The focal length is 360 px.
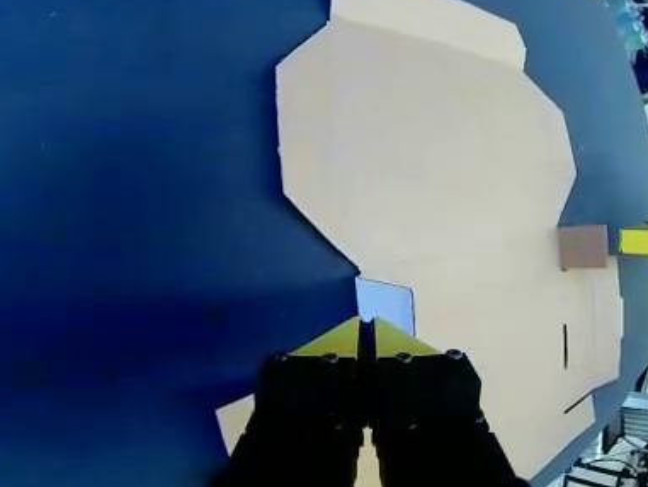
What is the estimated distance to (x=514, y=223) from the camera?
22.3 cm

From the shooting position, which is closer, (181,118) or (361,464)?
(181,118)

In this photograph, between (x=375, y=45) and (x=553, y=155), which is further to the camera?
(x=553, y=155)

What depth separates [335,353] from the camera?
8.9cm

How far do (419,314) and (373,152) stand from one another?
8.9cm

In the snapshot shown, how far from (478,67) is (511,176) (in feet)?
0.275

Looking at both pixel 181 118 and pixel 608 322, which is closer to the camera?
pixel 181 118

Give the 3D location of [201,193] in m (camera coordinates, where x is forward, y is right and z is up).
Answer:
(0.146, -0.052, 0.020)

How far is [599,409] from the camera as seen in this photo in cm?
29.2

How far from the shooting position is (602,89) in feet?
1.084

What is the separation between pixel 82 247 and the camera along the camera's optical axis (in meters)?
0.124

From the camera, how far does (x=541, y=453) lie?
0.233 meters

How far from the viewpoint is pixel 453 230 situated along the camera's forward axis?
0.652 ft

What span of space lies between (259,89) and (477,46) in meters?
0.174

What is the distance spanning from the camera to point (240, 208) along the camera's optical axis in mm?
153

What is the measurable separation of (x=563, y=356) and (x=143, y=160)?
1.074ft

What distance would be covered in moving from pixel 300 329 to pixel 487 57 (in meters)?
0.232

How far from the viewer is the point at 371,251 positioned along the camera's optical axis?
17.6 cm

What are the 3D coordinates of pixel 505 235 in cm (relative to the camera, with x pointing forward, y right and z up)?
(21.9, 12.1, 0.2)

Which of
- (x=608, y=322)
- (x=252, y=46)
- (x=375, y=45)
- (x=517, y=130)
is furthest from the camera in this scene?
(x=608, y=322)

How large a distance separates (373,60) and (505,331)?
0.193 metres

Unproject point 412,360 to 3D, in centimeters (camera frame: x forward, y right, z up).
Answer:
(8.4, 2.1, -2.9)

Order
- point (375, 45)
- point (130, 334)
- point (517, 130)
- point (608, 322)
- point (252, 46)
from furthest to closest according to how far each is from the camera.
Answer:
point (608, 322), point (517, 130), point (375, 45), point (252, 46), point (130, 334)
